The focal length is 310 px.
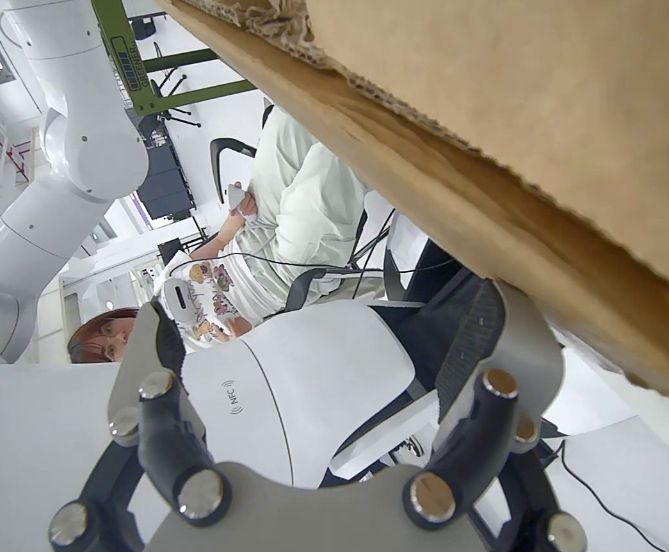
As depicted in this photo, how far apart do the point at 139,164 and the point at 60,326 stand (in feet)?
17.018

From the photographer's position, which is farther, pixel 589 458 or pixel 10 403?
pixel 589 458

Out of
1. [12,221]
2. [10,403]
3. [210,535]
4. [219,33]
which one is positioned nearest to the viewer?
[210,535]

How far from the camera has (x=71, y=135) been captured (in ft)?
1.102

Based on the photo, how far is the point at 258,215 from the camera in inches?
33.79

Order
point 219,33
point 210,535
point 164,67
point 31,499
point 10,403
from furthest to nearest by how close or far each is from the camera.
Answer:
1. point 164,67
2. point 10,403
3. point 31,499
4. point 219,33
5. point 210,535

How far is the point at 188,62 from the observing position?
0.924 m

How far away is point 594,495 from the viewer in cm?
90.8

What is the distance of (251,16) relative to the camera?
0.315 ft

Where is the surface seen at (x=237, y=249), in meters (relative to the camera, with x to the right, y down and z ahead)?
(-0.291, -0.078, 0.895)

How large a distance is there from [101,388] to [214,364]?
11.1cm

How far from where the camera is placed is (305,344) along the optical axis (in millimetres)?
382

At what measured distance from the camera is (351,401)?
0.351m

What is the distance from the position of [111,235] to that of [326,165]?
6.617 meters

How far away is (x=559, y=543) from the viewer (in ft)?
0.185

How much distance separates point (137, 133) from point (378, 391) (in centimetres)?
45.2

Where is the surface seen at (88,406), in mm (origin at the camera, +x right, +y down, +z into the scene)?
(-233, 123, 269)

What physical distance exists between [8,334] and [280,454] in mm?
378

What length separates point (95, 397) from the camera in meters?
0.280

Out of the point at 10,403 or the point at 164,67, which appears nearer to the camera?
the point at 10,403

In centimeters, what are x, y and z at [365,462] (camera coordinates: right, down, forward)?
(3.3, 21.1, 33.7)

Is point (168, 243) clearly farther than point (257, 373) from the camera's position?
Yes

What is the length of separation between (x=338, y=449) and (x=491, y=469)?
329 millimetres
